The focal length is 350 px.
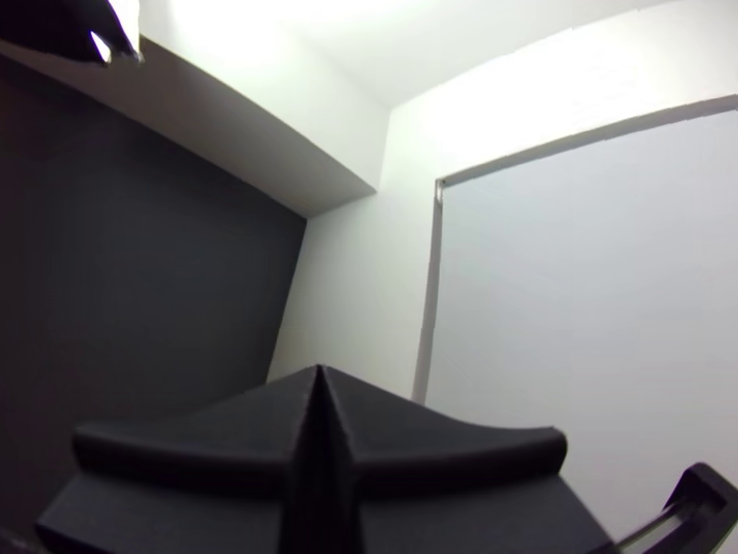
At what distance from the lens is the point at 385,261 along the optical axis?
879 mm

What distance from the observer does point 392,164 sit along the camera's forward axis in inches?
40.05

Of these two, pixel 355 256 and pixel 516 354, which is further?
pixel 355 256

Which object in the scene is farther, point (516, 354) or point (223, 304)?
point (223, 304)

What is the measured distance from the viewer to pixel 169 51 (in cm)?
59.3

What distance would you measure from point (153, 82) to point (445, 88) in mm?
843

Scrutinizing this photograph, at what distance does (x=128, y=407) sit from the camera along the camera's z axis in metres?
0.700

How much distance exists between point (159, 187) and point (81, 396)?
610 millimetres

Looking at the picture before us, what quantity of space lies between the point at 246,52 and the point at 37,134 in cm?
62.1

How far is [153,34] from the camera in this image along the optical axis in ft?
1.823

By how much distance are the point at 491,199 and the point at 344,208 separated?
494 millimetres

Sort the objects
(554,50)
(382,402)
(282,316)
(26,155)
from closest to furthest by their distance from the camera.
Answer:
(382,402) < (26,155) < (554,50) < (282,316)

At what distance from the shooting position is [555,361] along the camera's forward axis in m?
0.524

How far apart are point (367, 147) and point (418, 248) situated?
402mm

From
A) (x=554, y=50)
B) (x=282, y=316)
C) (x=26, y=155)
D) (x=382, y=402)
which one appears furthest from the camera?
(x=282, y=316)

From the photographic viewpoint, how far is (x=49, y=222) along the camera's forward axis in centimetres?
60.5

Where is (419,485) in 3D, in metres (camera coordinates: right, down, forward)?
(0.007, 0.027, 0.040)

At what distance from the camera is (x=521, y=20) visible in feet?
2.385

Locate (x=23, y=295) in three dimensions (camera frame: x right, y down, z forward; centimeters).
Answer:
(-81.8, 4.2, 53.9)

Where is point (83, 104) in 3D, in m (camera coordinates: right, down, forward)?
(-0.780, -0.506, 0.663)

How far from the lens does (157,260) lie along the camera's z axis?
2.693ft

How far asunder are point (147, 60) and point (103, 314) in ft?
2.122
